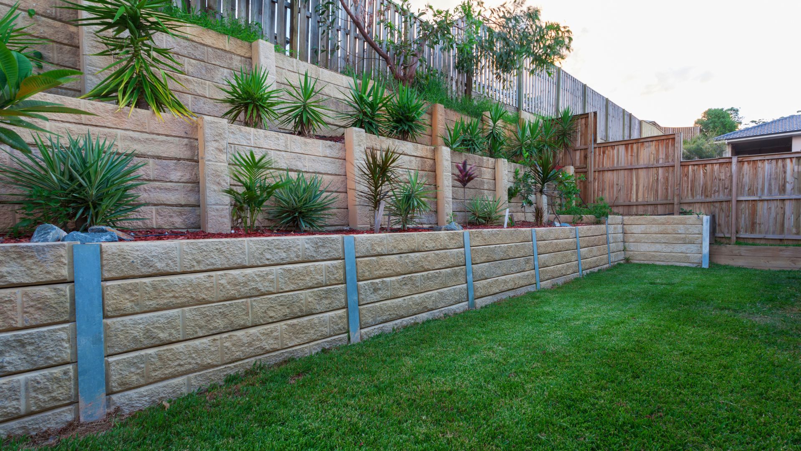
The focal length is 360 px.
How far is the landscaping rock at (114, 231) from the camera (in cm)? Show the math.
Edge pixels: (88, 228), (134, 238)
True size ≈ 33.5 cm
Apparent size = √((134 − 88)² + (238 − 228)²) = 47 px
Depth = focal length × true size ÷ apparent size = 360 × 33.5 ÷ 47 = 256.6 cm
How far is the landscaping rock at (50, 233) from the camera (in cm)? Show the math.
Edge pixels: (33, 234), (67, 233)
True size ≈ 21.5 cm
Apparent size = √((67 − 33)² + (234 − 233)²) = 34 px
Depth = focal length × true size ÷ apparent size = 360 × 21.5 ÷ 34 = 227.6 cm
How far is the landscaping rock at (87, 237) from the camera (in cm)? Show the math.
Edge pixels: (64, 237), (118, 237)
True size ≈ 34.8 cm
Apparent size = 118 − 64 = 54 px
Depth = focal length × true size ÷ apparent size = 360 × 34.8 ÷ 54 = 232.0 cm
